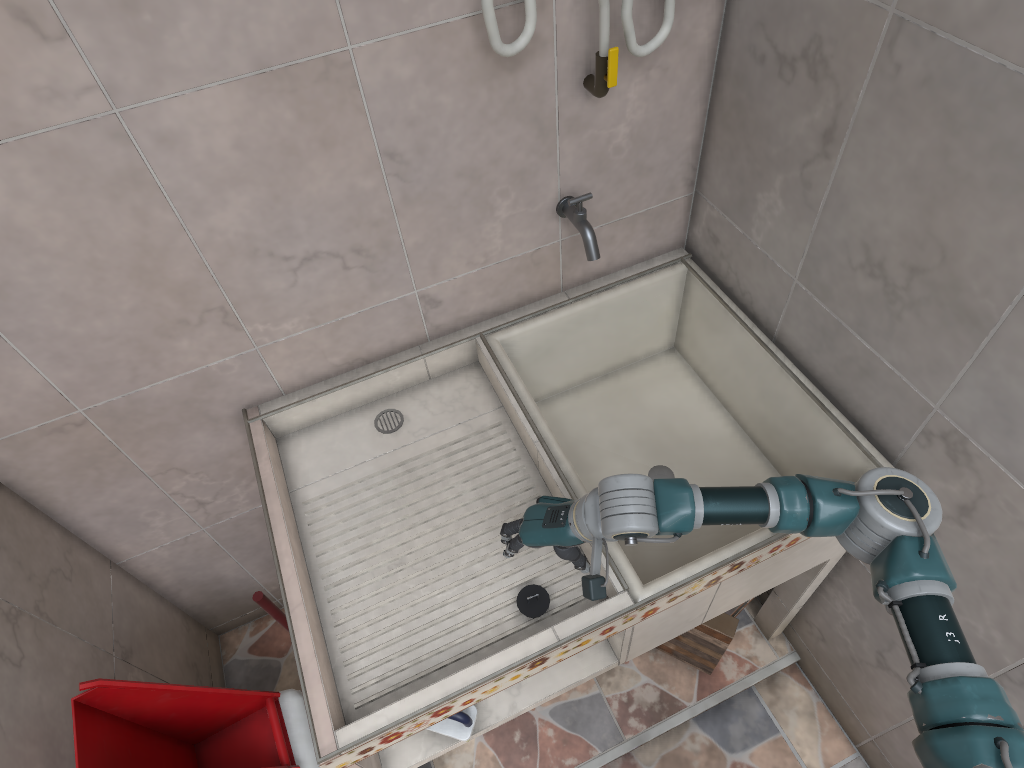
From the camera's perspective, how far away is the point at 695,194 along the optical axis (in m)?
1.316

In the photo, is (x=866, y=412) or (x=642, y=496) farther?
(x=866, y=412)

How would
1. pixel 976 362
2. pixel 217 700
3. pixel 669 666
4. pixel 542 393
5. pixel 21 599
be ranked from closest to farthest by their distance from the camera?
pixel 976 362
pixel 21 599
pixel 217 700
pixel 542 393
pixel 669 666

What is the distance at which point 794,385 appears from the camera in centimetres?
118.4

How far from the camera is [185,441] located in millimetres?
1232

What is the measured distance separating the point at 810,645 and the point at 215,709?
1.345 m

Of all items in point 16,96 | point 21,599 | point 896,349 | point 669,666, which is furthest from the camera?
point 669,666

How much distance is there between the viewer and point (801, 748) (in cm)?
155.5

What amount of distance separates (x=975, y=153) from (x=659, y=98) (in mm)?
516

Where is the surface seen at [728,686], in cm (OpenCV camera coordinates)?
(54.6, 76.3, 161.7)

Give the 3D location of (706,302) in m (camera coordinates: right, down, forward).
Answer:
(0.414, -0.173, 1.364)

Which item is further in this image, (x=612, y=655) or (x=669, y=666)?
(x=669, y=666)

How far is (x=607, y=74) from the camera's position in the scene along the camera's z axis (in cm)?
95.9

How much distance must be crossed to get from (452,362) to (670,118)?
62.2 cm

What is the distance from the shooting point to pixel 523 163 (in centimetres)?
109.6

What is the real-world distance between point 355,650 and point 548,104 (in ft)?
3.029

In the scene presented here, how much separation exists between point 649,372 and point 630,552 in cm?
46.3

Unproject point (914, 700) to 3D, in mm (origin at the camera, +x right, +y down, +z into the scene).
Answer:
(414, 325, 659)

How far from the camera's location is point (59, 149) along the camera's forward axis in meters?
0.799

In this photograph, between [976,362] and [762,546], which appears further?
[762,546]

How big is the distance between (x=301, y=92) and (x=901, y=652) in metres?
1.432

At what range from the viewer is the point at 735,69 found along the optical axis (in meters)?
1.072

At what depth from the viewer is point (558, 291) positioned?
1363 mm
